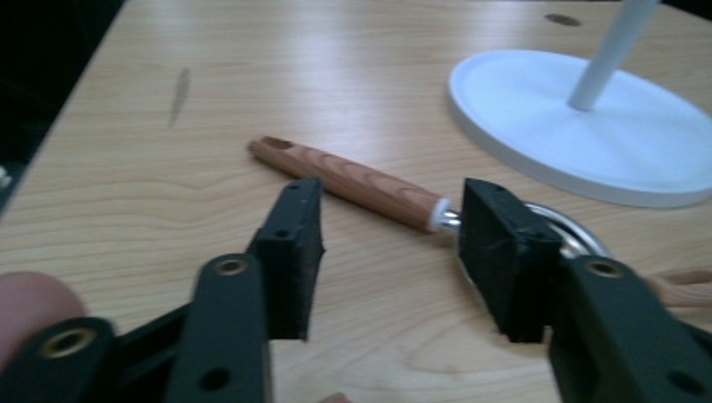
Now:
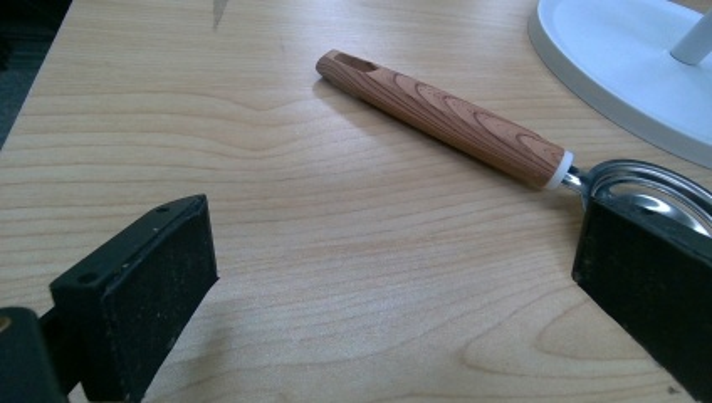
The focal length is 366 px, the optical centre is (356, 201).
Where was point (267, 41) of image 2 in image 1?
[213, 131]
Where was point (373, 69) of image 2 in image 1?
[290, 147]
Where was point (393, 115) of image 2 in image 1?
hidden
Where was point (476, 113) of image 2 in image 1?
[368, 175]
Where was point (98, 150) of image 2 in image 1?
[64, 233]
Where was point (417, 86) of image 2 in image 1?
[323, 157]
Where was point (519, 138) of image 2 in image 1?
[402, 192]
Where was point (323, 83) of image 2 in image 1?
[254, 161]
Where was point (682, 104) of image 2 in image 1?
[572, 146]
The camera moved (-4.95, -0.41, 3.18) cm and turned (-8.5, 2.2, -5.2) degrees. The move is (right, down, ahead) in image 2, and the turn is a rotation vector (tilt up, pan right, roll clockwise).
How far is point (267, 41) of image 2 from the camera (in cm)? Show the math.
Match in image 1: (213, 131)
Lens distortion: small
Without the rotation = (213, 131) rotated by (8.5, -2.2, 5.2) degrees = (200, 57)
Shift in x = 200 − 267 = -67 px
Pixels from centre = 200 − 356 = -156 px
Depth = (focal length × move right − pixels from centre × move ahead) ÷ shift = (366 × (-4.95) − (-156) × 3.18) ÷ (-67) = (-1811.7 − (-496.08)) ÷ (-67) = -1315.62 ÷ (-67) = 19.6 cm
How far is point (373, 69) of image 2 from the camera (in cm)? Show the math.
Match in image 1: (290, 147)
Lens distortion: small
Without the rotation = (290, 147) rotated by (8.5, -2.2, 5.2) degrees = (281, 82)
Shift in x = 281 − 373 = -92 px
Pixels from centre = 281 − 356 = -75 px
Depth = (focal length × move right − pixels from centre × move ahead) ÷ shift = (366 × (-4.95) − (-75) × 3.18) ÷ (-92) = (-1811.7 − (-238.5)) ÷ (-92) = -1573.2 ÷ (-92) = 17.1 cm
